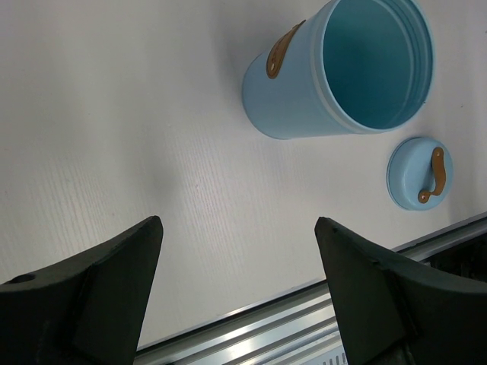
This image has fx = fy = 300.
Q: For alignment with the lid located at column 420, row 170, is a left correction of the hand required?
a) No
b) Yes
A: a
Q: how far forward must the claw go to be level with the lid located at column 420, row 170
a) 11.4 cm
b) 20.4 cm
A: b
